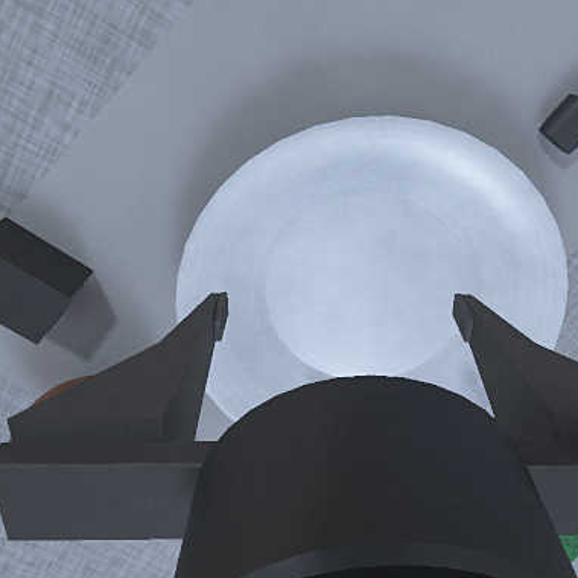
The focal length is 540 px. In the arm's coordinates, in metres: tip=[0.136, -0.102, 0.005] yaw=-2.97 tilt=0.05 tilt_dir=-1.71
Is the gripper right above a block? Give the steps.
Block: pixel (15, 279)
Where the gripper would land: (328, 211)
Gap right in the image ~ -0.131 m
Gap up in the image ~ -0.021 m
Image right, in the arm's axes = (cos(yaw), sin(yaw)) = (cos(-2.97), sin(-2.97)) = (-0.985, -0.171)
Image up, in the arm's axes = (-sin(yaw), cos(yaw)) = (0.171, -0.985)
Move = gap right * image right + gap up * image up = -0.131 * (-0.985, -0.171) + (-0.021) * (0.171, -0.985) = (0.125, 0.043) m
Target = tip + move = (0.136, -0.102) + (0.125, 0.043) = (0.261, -0.059) m
Distance to move = sqrt(0.125**2 + 0.043**2) = 0.132 m
Lined up (within 0.02 m)? 0.132 >= 0.02, so no
